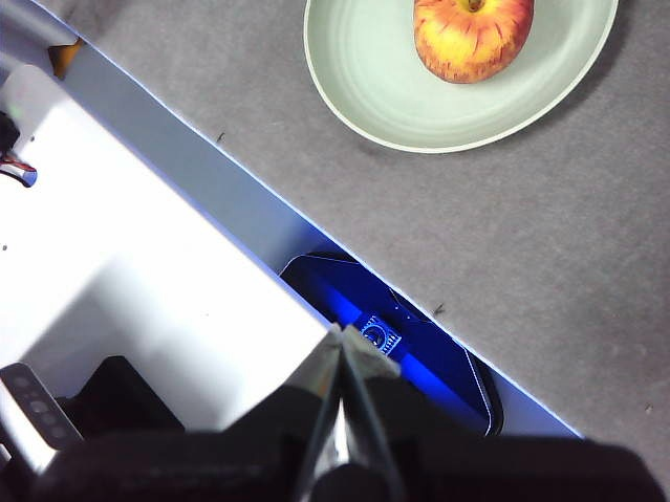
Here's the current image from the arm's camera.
In this picture, how far from the camera is pixel (482,186) (inches)?
12.2 inches

Which is nearer in depth, pixel (347,228) or pixel (417,481)?
pixel (417,481)

Give me the range from the camera to pixel (115,158). Give it in inches.
16.7 inches

Pick the nearer of pixel (614,346) and pixel (361,202).
pixel (614,346)

Camera distance of pixel (495,131) (inches)?
11.9 inches

How long would a straight line from pixel (115,158) to pixel (417,481) be (inches)?
17.0 inches

